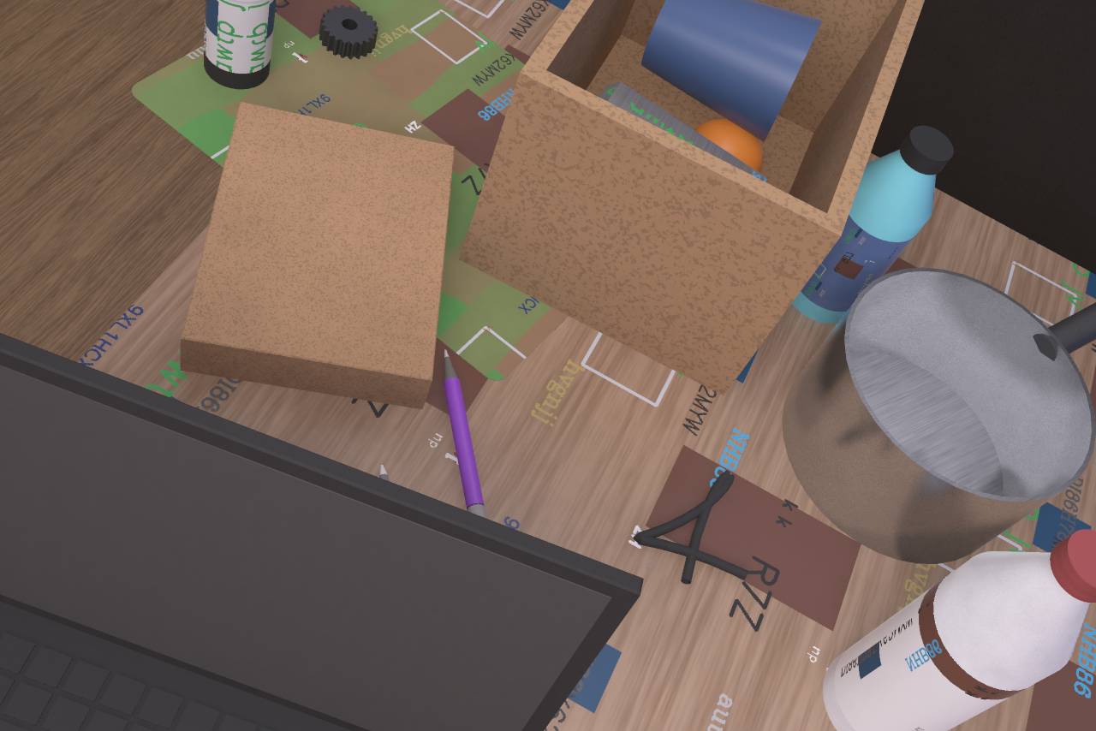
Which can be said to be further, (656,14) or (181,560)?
(656,14)

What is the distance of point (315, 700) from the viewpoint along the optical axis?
1.862 ft

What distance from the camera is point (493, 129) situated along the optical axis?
2.814 ft

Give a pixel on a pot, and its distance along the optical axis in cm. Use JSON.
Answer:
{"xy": [946, 408], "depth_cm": 82.0}

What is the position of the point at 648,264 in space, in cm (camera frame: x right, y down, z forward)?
(6.2, -6.3, 71.5)

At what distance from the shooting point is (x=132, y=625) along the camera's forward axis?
557 mm

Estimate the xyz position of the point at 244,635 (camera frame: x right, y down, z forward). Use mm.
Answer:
(-141, 125, 538)

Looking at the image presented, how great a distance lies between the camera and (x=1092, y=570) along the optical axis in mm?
513

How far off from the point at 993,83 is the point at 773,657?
0.739 meters

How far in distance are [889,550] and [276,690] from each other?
39.0cm

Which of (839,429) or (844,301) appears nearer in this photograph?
(839,429)

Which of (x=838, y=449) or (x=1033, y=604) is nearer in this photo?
(x=1033, y=604)

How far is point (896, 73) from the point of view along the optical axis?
0.739 metres

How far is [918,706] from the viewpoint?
60.4 cm

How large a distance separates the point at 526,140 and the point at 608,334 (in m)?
0.157

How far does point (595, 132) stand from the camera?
0.656 meters

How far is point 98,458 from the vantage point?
0.464 metres

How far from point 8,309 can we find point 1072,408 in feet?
4.903
